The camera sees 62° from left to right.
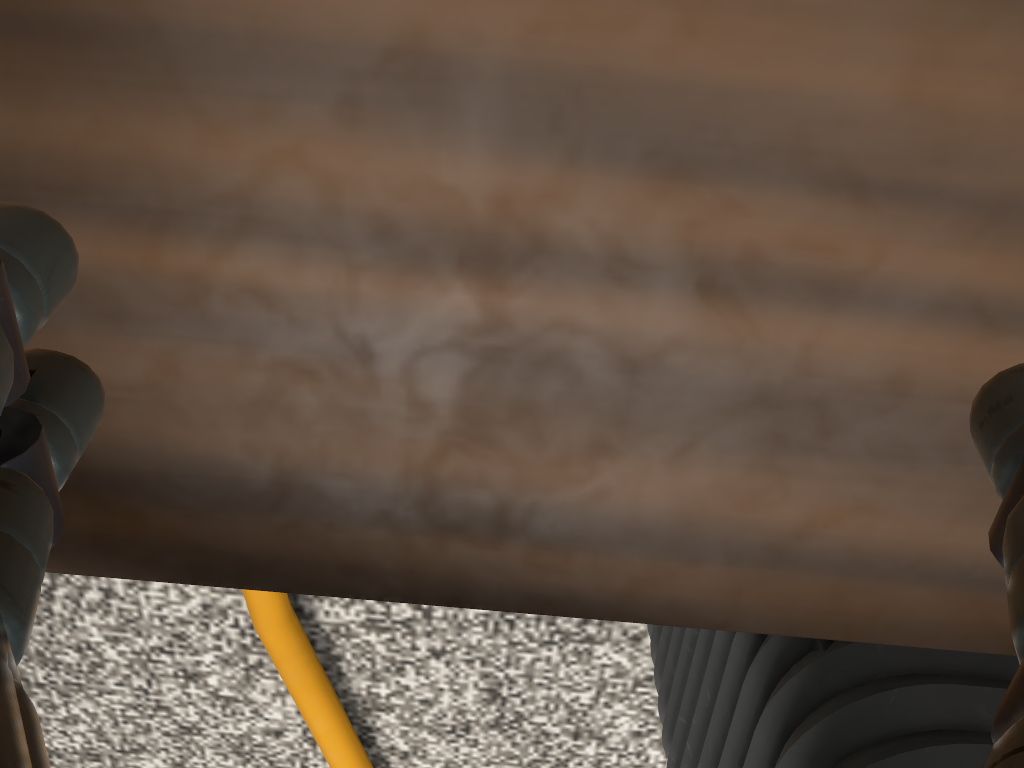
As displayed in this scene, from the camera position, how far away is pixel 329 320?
28.4 centimetres

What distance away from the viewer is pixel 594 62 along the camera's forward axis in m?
0.24

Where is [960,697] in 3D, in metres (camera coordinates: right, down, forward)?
(0.242, 0.169, 0.464)

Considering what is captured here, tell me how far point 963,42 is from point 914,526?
16.9 centimetres

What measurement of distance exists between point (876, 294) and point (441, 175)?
0.14m

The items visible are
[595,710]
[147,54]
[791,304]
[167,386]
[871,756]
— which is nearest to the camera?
[147,54]

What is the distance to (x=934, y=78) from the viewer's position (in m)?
0.24

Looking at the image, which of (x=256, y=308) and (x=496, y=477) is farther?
(x=496, y=477)

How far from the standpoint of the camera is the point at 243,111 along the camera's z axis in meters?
0.25

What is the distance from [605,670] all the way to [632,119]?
1.46m

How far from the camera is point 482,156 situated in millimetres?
255

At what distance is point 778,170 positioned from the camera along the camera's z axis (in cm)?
25.3

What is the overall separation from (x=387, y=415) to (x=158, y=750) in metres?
1.75

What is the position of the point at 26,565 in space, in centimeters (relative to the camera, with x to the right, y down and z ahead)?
(-5.5, 2.0, 9.7)

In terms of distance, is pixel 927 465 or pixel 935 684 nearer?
pixel 927 465

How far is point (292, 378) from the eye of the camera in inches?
11.66

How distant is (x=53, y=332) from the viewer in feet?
0.95

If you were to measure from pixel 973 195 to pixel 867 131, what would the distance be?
0.129ft

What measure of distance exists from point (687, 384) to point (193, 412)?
0.17m

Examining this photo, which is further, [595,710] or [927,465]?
[595,710]

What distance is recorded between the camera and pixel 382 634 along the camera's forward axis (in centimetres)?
154.8

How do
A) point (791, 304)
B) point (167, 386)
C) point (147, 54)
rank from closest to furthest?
point (147, 54) → point (791, 304) → point (167, 386)

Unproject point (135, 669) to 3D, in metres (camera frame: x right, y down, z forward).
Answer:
(-0.710, 0.539, 1.621)
